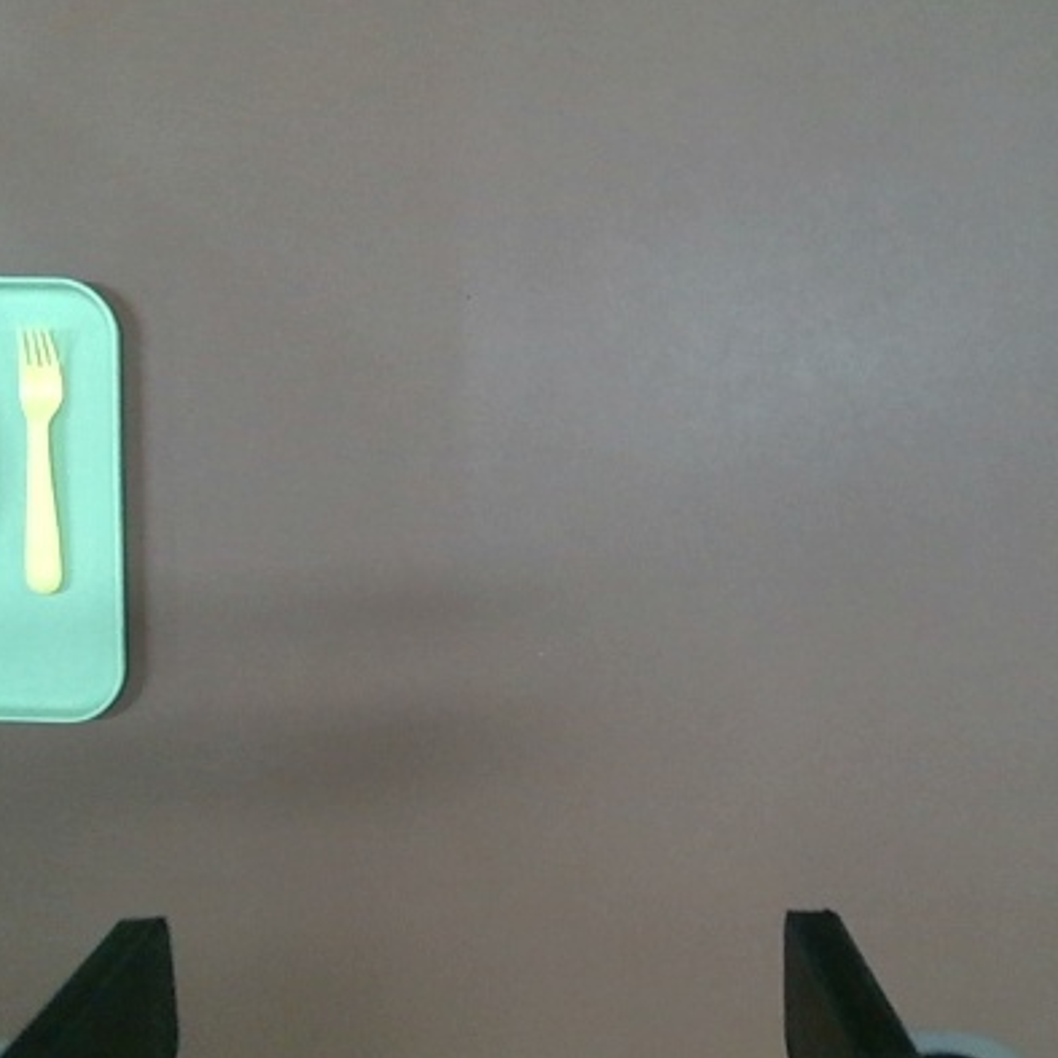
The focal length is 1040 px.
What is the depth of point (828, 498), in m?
0.61
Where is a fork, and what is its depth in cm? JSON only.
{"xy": [38, 358], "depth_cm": 61.5}
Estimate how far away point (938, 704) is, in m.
0.62
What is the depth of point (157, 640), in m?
0.63
